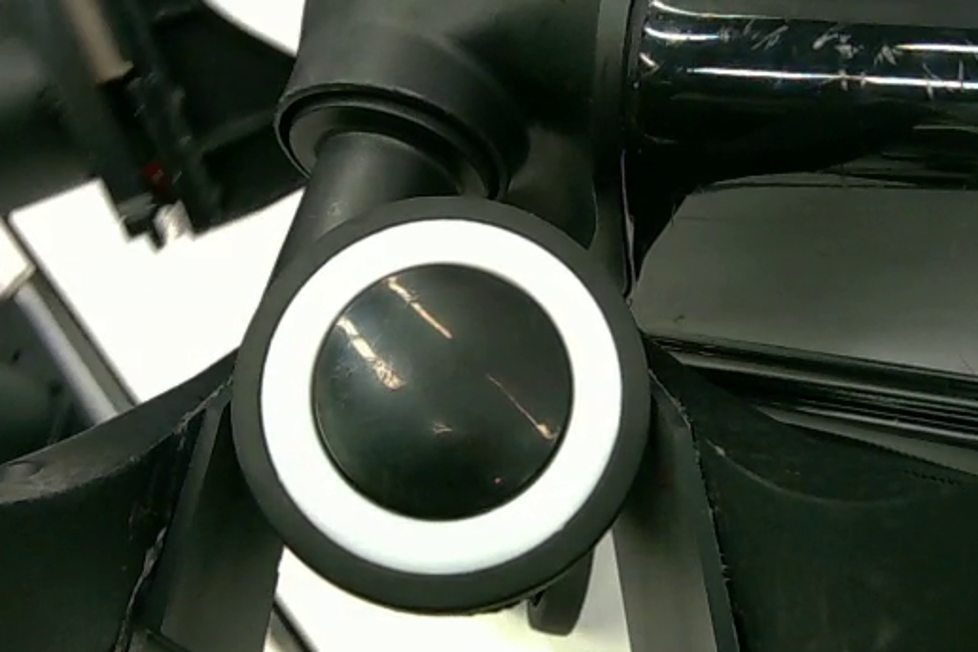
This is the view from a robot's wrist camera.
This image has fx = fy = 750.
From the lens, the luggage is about 0.115 m away.
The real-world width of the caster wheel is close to 0.059 m.
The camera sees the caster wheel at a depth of 0.100 m.
